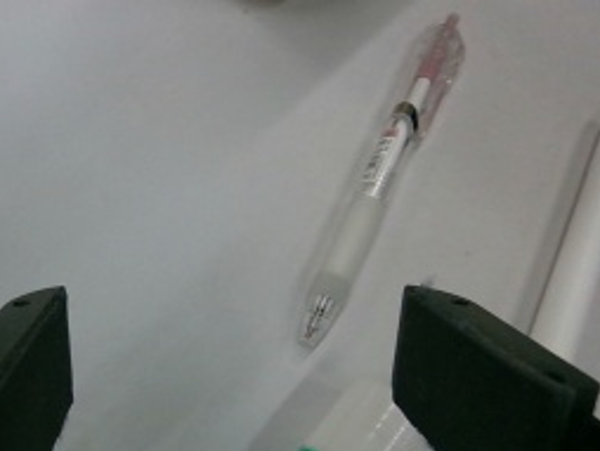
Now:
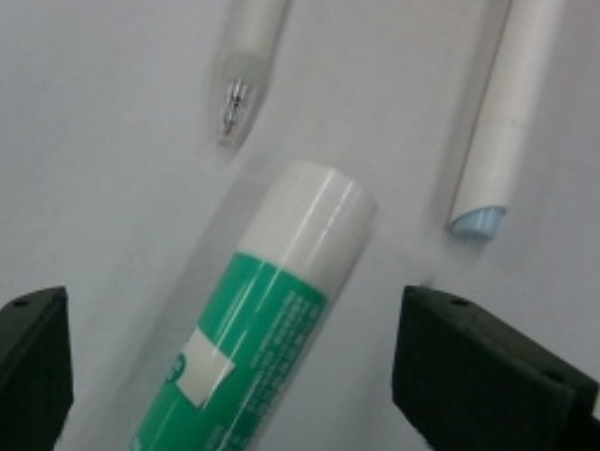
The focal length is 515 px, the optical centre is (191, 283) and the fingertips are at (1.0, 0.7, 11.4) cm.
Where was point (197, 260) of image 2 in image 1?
[261, 441]
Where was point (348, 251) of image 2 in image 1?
out of view
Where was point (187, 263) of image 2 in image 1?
[252, 442]
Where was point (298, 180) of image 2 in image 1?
[368, 396]
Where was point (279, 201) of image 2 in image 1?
[352, 411]
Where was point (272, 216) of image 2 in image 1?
[342, 421]
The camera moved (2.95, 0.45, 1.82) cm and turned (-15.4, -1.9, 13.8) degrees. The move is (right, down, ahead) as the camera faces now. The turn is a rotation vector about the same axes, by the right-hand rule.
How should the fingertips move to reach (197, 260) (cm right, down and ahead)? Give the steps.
Match in image 1: (261, 441)
Lens distortion: small
Without the rotation = (261, 441) rotated by (15.4, 1.9, -13.8) degrees = (294, 277)
Disparity in x = 294 - 197 = 97 px
Pixels from centre = 294 - 191 = 103 px
Depth = (focal length × move right - pixels from centre × move ahead) / disparity = (515 × 2.95 - 103 × 1.82) / 97 = (1519.25 - 187.46) / 97 = 1331.79 / 97 = 13.7 cm
Right of the camera = (x - centre x) × depth / focal length = (197 - 191) × 13.7 / 515 = 0.2 cm
Down from the camera = (y - centre y) × depth / focal length = (260 - 283) × 13.7 / 515 = -0.6 cm
From the fingertips = (right, down, depth) - fingertips = (0.2, -0.6, 13.7) - (1.0, 0.7, 11.4) = (-0.8, -1.3, 2.3) cm
Between the fingers? no
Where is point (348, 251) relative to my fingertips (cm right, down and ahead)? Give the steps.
Match in image 1: out of view, so can't triangulate
Depth by eye ≈ 11.9 cm
Right of the camera = (x - centre x) × depth / focal length = (348 - 191) × 11.9 / 515 = 3.6 cm
Down from the camera = (y - centre y) × depth / focal length = (251 - 283) × 11.9 / 515 = -0.7 cm
From the fingertips = (right, down, depth) - fingertips = (3.6, -0.7, 11.9) - (1.0, 0.7, 11.4) = (2.6, -1.4, 0.5) cm
Between the fingers? maybe
